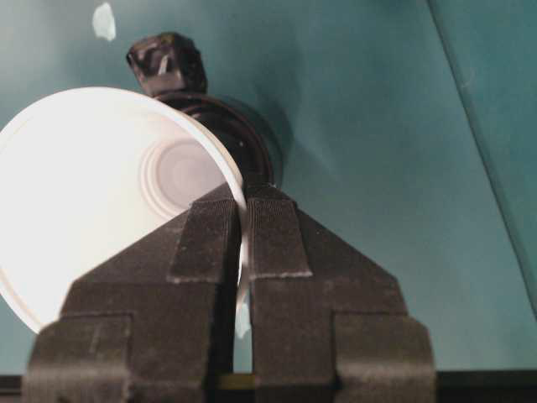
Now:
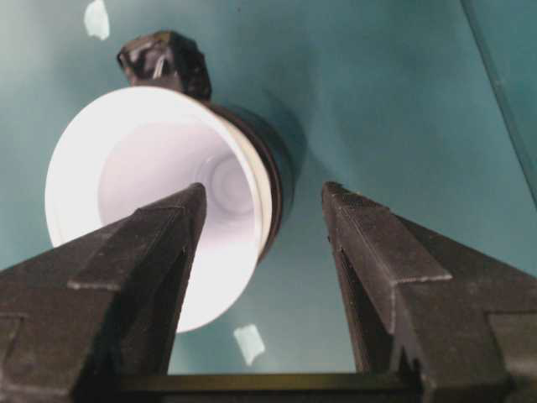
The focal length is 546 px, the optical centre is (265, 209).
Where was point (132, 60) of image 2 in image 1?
[140, 58]
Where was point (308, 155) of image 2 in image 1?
[294, 144]
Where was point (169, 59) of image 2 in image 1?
[172, 58]
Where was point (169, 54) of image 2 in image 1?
[172, 53]
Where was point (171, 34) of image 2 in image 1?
[173, 35]
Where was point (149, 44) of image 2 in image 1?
[155, 45]
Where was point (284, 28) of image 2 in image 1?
[273, 30]
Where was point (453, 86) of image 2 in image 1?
[423, 84]
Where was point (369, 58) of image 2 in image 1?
[349, 58]
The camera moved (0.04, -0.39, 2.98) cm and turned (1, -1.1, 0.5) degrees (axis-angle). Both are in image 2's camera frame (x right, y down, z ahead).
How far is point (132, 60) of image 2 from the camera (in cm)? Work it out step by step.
In image 1: (140, 58)
Lens distortion: small
With the camera's turn undone = (140, 58) rotated by (-1, 1.1, -0.5) degrees = (150, 70)
Parallax in x = 150 - 132 = 18 px
Pixels from centre = 150 - 265 = -115 px
Depth = (focal length * move right - pixels from centre * move ahead) / parallax = (546 * 0.04 - (-115) * 2.98) / 18 = (21.84 - (-342.7)) / 18 = 364.54 / 18 = 20.3 cm
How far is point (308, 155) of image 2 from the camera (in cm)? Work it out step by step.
In image 1: (294, 144)
Lens distortion: small
With the camera's turn undone = (294, 144) rotated by (-1, 1.1, -0.5) degrees = (304, 153)
Parallax in x = 304 - 308 = -4 px, too small to triangulate
Depth by eye: about 25.5 cm
